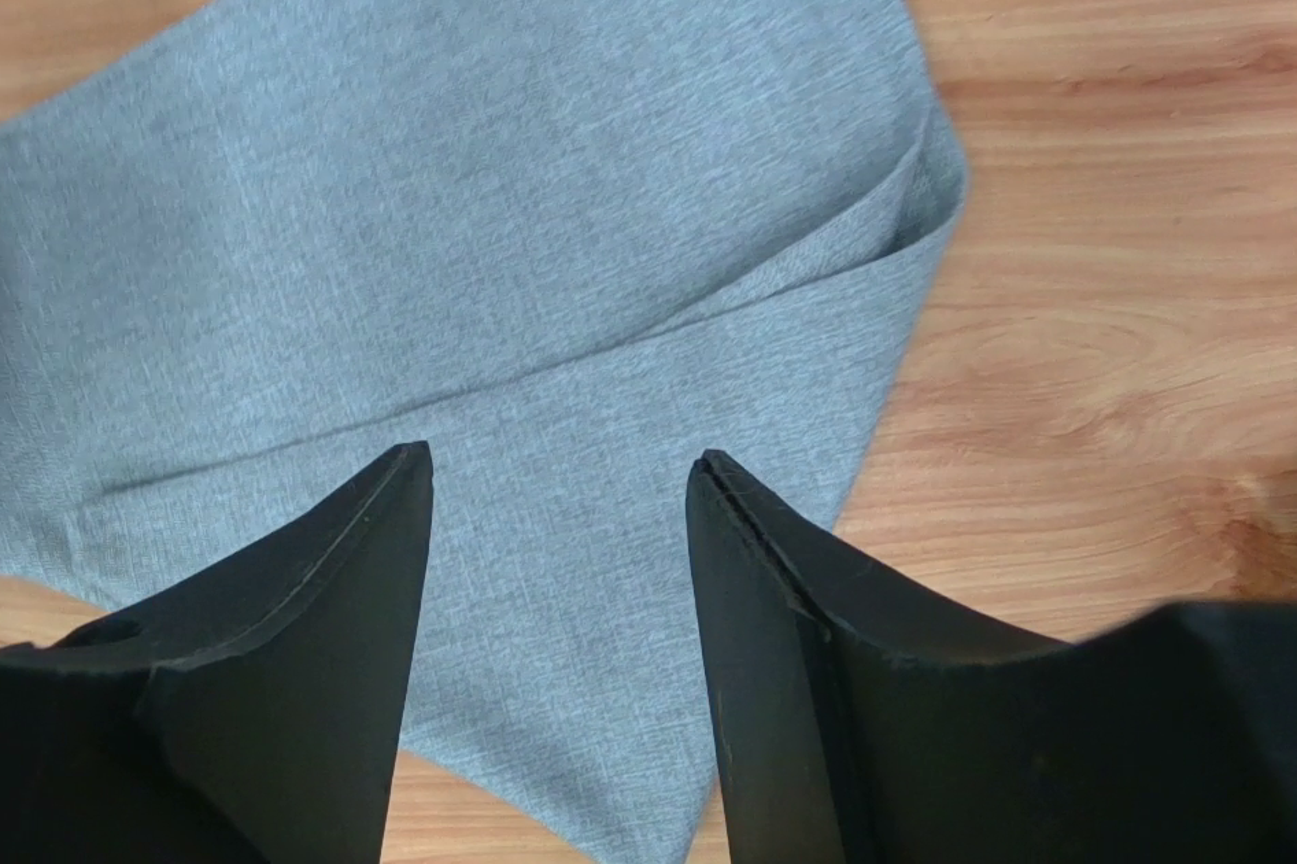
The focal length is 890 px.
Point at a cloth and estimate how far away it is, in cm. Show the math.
Location: (498, 200)
Endpoints: (40, 104), (872, 427)
Size in pixels = sqrt((872 - 40)^2 + (427 - 104)^2) = 892 px
True size ≈ 30.3 cm
Distance = focal length * true size / size in pixels = 890 * 30.3 / 892 = 30.2 cm
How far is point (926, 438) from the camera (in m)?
0.280
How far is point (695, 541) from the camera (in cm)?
13.6
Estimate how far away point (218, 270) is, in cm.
30.6
